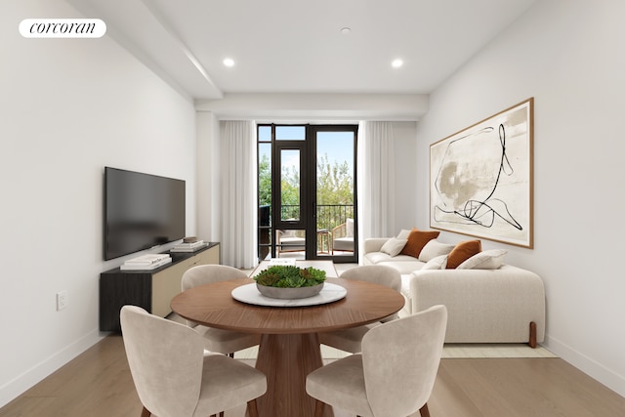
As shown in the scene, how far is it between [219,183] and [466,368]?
463cm

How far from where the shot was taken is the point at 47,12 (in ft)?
7.50

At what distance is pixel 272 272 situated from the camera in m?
1.65

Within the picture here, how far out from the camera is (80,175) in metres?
2.59

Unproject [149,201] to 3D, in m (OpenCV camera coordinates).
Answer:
(-1.68, -0.07, 3.57)

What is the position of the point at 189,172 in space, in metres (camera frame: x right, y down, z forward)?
(-1.77, -0.52, 4.99)

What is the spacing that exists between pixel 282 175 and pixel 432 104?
9.00ft

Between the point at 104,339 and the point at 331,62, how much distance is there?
3.63 metres

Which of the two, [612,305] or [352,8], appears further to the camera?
[352,8]

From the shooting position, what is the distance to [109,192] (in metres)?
2.88

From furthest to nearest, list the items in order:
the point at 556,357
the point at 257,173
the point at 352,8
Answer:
1. the point at 257,173
2. the point at 352,8
3. the point at 556,357

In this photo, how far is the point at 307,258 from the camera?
6.29m

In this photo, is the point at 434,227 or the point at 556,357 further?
the point at 434,227

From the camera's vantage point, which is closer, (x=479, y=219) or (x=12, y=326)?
(x=12, y=326)

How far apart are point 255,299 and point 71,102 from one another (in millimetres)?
2112

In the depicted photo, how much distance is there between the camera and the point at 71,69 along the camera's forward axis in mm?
2512

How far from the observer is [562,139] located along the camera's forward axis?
101 inches

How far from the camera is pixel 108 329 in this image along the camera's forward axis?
9.36 ft

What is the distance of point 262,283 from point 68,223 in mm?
1765

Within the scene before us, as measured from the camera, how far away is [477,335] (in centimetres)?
271

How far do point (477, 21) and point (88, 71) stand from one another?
11.1ft

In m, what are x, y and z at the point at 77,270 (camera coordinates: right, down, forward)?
(-1.75, 0.46, 2.58)

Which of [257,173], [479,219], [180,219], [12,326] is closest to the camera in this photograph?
[12,326]
